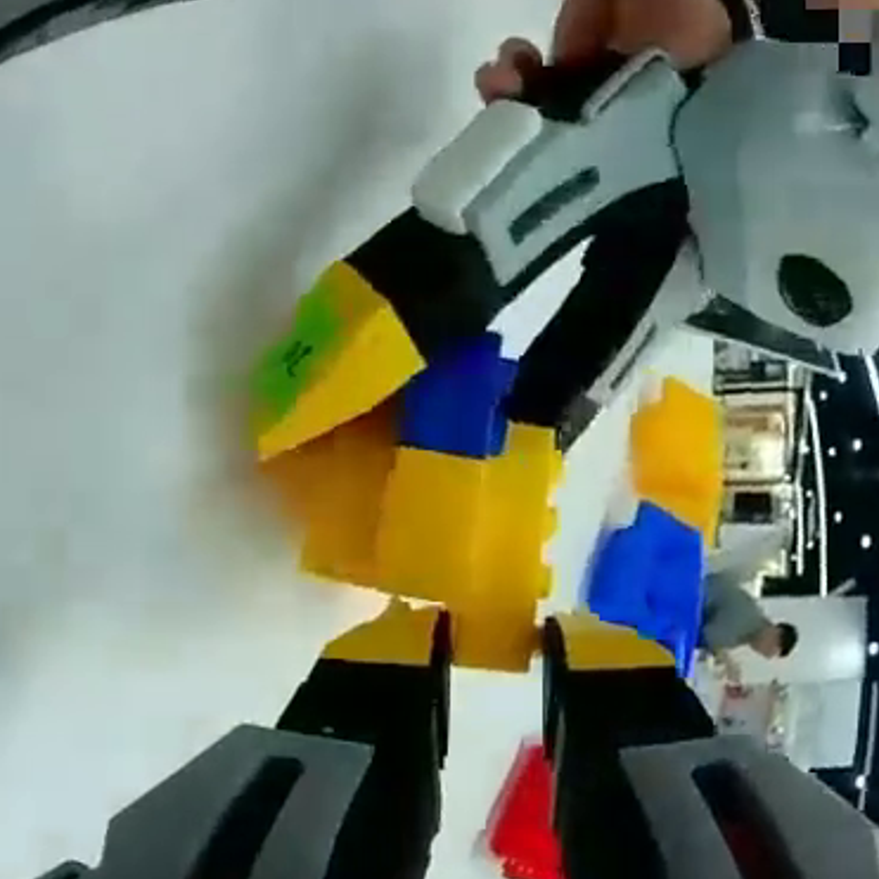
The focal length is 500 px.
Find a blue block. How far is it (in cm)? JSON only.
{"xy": [451, 403], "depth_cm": 11.9}
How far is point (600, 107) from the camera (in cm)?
9.5
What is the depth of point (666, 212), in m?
0.137
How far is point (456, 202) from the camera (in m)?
0.094
